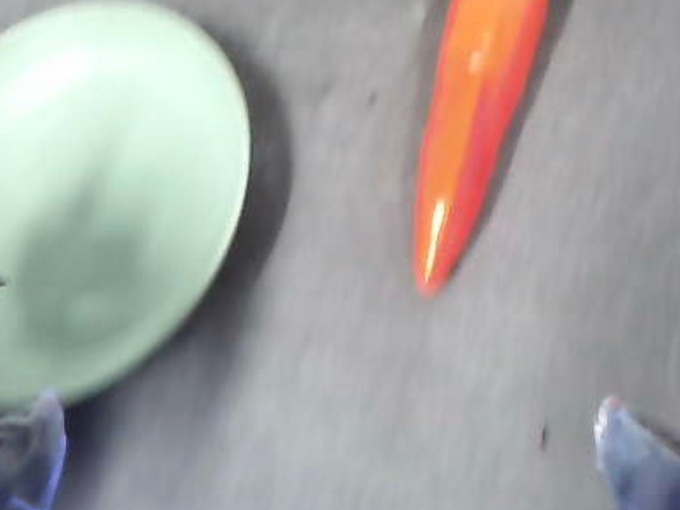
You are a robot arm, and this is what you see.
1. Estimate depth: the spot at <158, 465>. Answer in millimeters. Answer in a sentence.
The estimated depth of the spot at <158, 465> from the camera is 323 millimeters.
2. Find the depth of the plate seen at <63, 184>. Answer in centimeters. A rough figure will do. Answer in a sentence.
The estimated depth of the plate seen at <63, 184> from the camera is 39 centimeters.
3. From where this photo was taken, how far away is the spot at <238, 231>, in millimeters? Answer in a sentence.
The distance from the camera to the spot at <238, 231> is 353 millimeters.
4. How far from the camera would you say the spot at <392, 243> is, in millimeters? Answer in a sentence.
From the viewpoint of this photo, the spot at <392, 243> is 330 millimeters away.
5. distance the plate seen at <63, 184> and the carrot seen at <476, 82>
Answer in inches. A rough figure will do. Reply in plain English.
Straight-line distance, the plate seen at <63, 184> to the carrot seen at <476, 82>: 8 inches.
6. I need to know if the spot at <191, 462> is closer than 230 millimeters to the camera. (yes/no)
No
